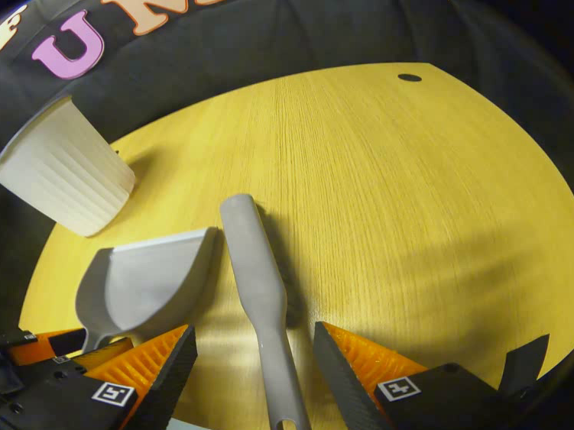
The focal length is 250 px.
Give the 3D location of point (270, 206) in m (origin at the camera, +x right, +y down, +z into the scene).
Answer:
(-0.017, -0.010, 0.259)

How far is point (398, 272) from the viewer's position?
18.5cm

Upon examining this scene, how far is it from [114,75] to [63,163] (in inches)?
13.89

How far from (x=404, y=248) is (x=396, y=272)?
2.5 centimetres

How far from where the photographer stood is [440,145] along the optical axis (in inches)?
10.04

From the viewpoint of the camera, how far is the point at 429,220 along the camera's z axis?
20.5 cm

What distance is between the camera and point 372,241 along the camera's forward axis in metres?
0.208

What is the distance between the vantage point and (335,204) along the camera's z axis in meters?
0.240

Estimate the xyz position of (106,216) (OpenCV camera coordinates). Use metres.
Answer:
(-0.279, -0.008, 0.322)

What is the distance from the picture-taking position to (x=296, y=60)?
18.09 inches

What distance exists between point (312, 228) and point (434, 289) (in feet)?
0.406

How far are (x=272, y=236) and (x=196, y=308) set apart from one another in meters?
0.106

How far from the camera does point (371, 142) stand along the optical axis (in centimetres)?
28.2

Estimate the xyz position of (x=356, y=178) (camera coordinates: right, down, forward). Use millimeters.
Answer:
(73, -44, 254)

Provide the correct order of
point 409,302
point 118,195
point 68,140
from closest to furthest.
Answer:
point 409,302
point 68,140
point 118,195

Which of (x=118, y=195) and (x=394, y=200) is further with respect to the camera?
(x=118, y=195)

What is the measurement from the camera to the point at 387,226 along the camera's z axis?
0.213 metres

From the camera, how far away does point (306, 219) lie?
9.35 inches

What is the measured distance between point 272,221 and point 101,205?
10.85 inches

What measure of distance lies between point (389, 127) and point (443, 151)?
0.261ft

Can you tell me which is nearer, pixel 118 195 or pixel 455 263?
pixel 455 263

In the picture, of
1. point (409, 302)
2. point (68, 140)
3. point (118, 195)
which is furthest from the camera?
point (118, 195)
